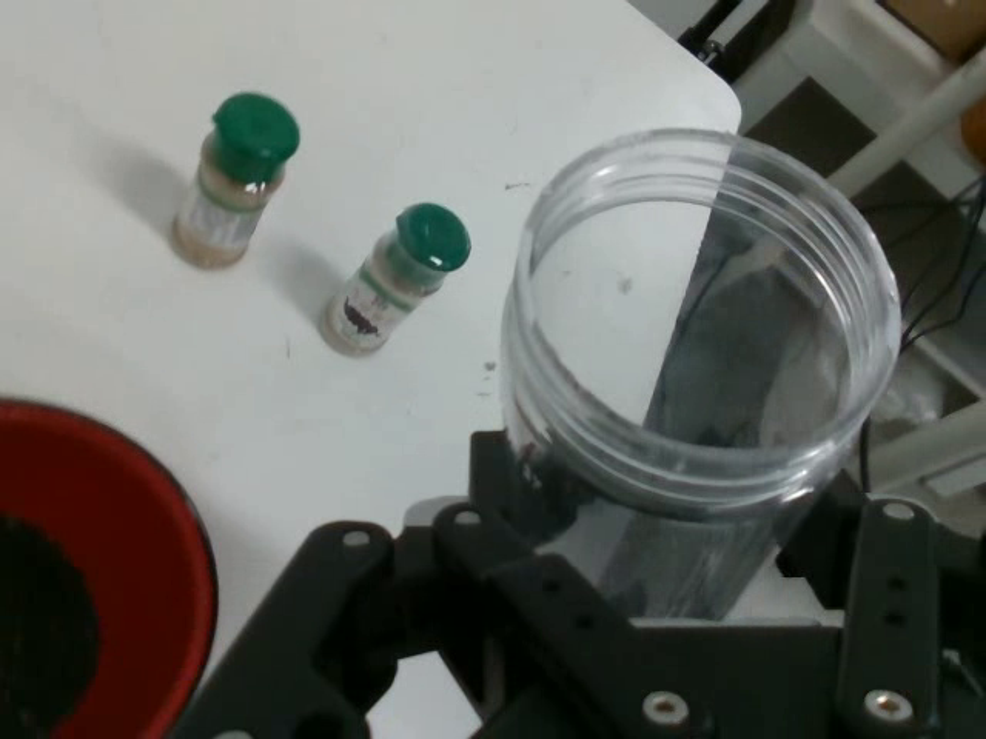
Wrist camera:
Q1. Is the jar near (254,137)'s width bigger than 80 millimeters?
A) No
B) Yes
A1. A)

